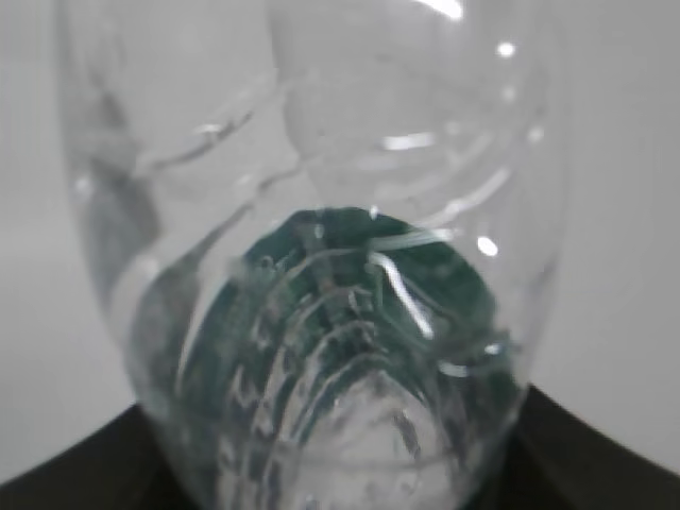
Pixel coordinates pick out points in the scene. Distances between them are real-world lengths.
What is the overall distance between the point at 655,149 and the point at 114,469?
1.463ft

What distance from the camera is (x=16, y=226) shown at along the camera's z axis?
10.40 inches

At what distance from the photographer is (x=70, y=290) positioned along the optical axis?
286 millimetres

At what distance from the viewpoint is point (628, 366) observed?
1.255 feet

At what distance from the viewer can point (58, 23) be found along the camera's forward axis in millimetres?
312

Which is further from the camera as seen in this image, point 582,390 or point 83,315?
point 582,390

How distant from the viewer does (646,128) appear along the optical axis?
0.415 meters

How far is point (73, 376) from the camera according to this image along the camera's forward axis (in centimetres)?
27.7

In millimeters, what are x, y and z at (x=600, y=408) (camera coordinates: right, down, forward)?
(189, 127, 384)

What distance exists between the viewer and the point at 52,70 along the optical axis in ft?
0.998

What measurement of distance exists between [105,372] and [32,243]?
8.1cm

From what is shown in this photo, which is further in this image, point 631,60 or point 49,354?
point 631,60

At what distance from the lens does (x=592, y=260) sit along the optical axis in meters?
0.374

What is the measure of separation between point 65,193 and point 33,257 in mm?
43

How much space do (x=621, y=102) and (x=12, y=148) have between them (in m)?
0.423

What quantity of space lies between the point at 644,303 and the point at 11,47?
0.433 m

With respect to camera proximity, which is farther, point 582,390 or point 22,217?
point 582,390

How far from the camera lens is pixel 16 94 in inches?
10.97

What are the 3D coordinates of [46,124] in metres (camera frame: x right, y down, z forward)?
(-0.165, -0.062, 0.293)

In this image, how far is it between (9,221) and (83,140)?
0.220 ft

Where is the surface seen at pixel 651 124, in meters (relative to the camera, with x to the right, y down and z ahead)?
(0.245, -0.088, 0.417)
